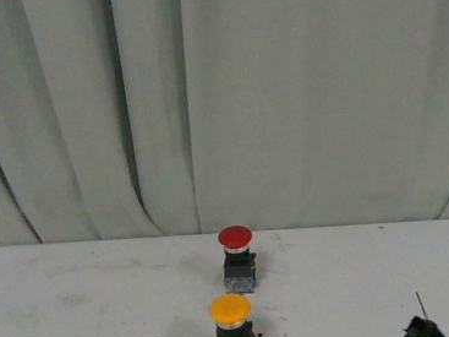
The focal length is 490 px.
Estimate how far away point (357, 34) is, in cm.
50.3
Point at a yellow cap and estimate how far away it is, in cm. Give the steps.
Pixel: (230, 309)
Endpoints: (217, 322), (243, 296)
Span in the image = sqrt((243 - 217)**2 + (322 - 296)**2) = 37 px
Actual span ~ 3.5 cm
Distance = focal length * actual span / span in the image = 490 * 3.5 / 37 = 46.4 cm
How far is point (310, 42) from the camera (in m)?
0.51
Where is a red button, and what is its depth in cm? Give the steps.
Pixel: (236, 237)
Endpoints: (218, 237), (251, 237)
Span in the image = 251 - 218 = 33 px
Actual span ~ 3.7 cm
Distance = focal length * actual span / span in the image = 490 * 3.7 / 33 = 54.9 cm
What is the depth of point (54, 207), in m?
0.64
